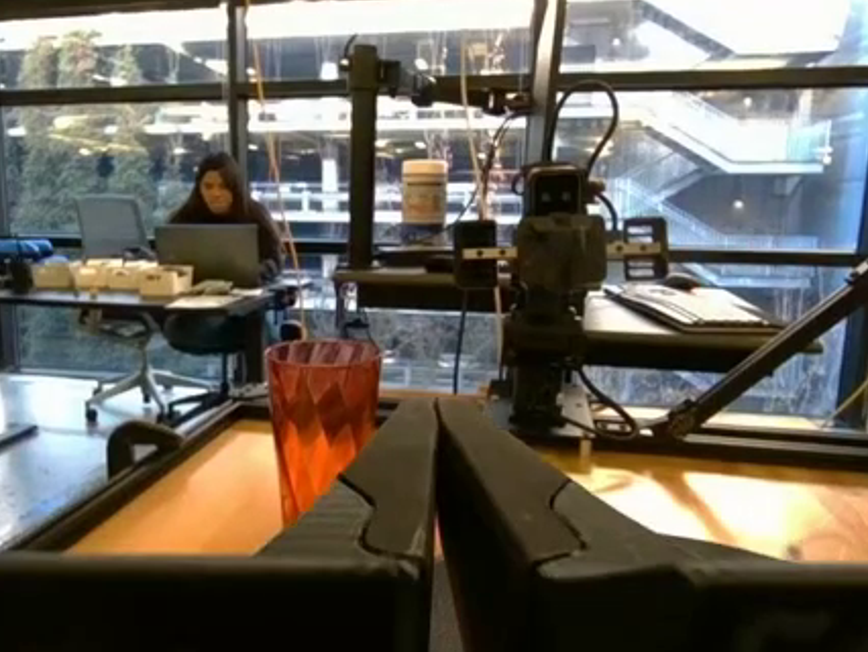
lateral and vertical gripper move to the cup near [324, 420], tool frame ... left 4.4 centimeters, down 18.5 centimeters
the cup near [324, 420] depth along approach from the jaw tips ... 33.6 centimeters
